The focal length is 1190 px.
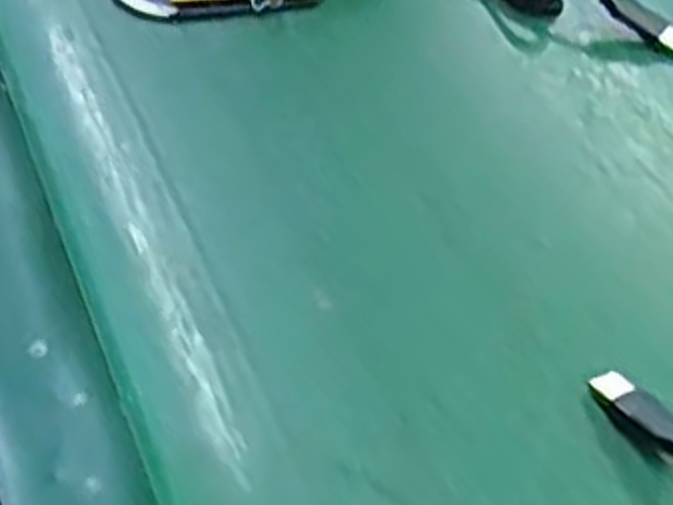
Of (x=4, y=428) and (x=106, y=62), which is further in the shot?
(x=106, y=62)

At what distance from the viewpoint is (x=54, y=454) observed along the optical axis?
41.1cm

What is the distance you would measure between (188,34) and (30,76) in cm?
8.2

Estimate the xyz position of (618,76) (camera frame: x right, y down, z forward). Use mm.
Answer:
(131, -82, 579)

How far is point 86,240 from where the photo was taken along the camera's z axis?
49.5 centimetres

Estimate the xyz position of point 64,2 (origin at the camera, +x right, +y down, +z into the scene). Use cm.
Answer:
(-14.1, -13.0, 61.8)

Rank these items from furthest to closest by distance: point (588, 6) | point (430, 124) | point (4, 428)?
point (588, 6) → point (430, 124) → point (4, 428)

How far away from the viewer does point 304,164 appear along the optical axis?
1.721ft

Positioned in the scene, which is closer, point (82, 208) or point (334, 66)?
point (82, 208)

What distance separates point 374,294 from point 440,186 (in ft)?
0.212

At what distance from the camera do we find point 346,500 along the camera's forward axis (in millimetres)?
408

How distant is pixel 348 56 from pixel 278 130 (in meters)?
0.064

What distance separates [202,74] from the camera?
57.6cm

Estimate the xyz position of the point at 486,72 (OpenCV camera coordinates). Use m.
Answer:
(0.070, -0.084, 0.573)

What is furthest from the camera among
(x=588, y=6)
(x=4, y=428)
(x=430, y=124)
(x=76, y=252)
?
(x=588, y=6)

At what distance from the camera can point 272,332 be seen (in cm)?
46.2

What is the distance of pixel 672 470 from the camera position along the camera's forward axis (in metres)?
0.419

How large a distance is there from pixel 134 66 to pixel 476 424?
258 mm

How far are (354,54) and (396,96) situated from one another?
0.041 m

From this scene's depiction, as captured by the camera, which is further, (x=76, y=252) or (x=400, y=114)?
(x=400, y=114)

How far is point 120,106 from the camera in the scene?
554 mm

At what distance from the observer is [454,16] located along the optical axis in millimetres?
603
